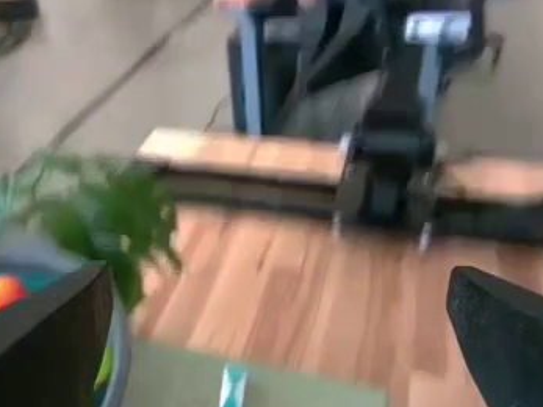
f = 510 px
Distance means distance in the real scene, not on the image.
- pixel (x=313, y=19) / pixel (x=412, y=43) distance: 7.5 centimetres
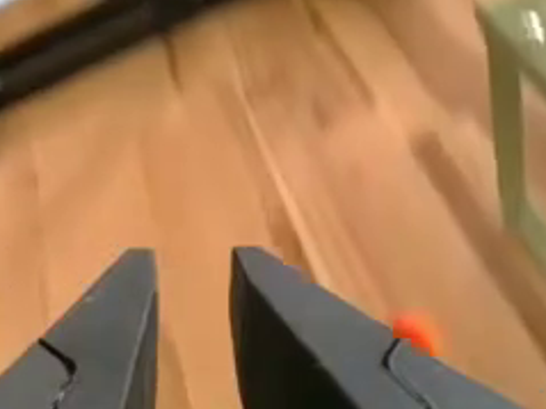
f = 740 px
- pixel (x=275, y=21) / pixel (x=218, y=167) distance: 15.3 centimetres
